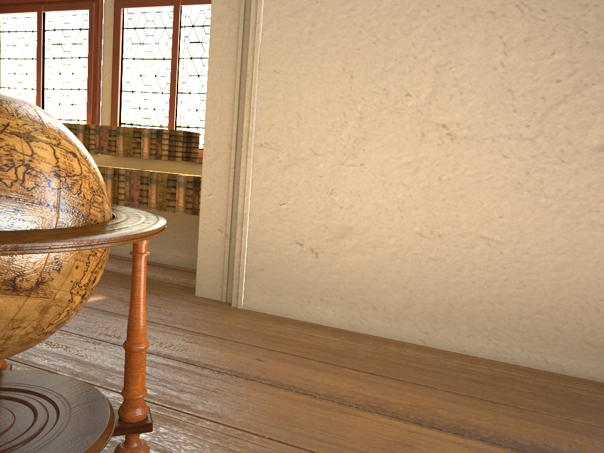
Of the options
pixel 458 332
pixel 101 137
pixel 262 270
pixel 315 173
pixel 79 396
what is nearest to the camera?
pixel 79 396

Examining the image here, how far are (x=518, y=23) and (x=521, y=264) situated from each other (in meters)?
1.55

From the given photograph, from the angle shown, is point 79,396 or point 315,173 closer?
point 79,396

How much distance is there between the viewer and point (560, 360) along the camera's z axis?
3426 millimetres

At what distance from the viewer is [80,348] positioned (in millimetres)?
3191

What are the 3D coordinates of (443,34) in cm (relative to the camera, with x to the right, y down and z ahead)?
(95, -136, 352)

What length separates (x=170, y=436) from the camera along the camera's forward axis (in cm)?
229

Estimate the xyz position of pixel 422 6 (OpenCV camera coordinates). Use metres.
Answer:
(0.82, -1.56, 3.55)

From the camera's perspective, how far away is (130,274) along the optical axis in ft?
17.0

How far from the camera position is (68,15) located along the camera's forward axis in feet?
19.7

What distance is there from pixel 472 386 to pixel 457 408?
1.18 ft

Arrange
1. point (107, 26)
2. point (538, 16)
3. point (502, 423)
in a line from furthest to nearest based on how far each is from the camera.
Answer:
point (107, 26) > point (538, 16) > point (502, 423)

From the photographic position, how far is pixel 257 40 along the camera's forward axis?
4.03 meters

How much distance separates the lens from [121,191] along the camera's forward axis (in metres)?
5.14

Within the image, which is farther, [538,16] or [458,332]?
[458,332]

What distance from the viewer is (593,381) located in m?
3.35

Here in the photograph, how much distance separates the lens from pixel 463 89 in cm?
350

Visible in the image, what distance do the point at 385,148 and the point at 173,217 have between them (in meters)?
2.85

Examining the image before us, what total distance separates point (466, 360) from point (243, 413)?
5.61 feet

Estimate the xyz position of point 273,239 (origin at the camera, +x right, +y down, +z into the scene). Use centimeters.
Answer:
(-23, 2, 416)

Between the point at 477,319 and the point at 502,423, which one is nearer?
the point at 502,423

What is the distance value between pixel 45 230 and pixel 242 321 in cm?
264

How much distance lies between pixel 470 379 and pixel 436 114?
176 cm
